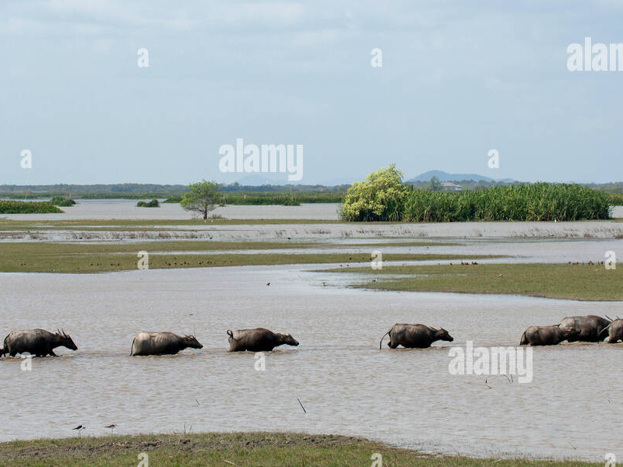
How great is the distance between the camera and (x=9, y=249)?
59.7 metres

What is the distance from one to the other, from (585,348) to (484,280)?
15.8 meters

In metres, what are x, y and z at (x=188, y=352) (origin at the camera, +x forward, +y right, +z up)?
(22.39, -2.73, -2.62)

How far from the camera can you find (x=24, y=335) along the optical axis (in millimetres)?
21689

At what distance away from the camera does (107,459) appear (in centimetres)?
1263

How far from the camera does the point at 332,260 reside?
51796 mm

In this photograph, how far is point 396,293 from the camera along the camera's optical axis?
115 ft

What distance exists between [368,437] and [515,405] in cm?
340

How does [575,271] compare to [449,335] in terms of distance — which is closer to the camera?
[449,335]

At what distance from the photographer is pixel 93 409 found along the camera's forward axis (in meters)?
16.3

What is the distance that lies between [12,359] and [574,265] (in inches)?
1200

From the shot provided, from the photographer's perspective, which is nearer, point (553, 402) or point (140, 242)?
point (553, 402)

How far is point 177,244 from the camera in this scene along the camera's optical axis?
65.4m

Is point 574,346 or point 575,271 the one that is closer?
point 574,346

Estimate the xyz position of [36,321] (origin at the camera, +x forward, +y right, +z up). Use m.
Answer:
(27.61, -7.55, -2.41)

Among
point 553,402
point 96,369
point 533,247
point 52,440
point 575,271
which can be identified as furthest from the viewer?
point 533,247

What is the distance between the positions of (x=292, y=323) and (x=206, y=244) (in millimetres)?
38933

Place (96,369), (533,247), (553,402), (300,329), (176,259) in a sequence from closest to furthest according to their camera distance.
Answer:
(553,402)
(96,369)
(300,329)
(176,259)
(533,247)

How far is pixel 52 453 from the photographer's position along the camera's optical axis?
12909 mm

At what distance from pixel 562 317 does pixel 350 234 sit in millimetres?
51952

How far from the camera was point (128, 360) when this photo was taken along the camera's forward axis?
69.8 ft

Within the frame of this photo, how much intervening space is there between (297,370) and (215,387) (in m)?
2.22

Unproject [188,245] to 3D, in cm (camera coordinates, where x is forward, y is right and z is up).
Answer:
(6367, -778, -76)
